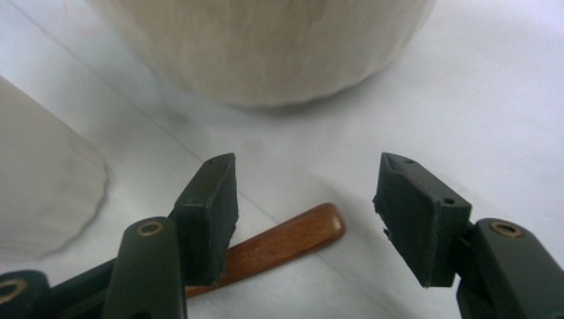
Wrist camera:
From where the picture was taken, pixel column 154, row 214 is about 13.3 centimetres away.
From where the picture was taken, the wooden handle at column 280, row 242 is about 11.4 centimetres away.
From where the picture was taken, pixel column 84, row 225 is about 13.0 centimetres away.
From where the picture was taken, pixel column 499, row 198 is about 12.0 centimetres away.
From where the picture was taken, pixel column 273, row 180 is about 13.4 centimetres away.
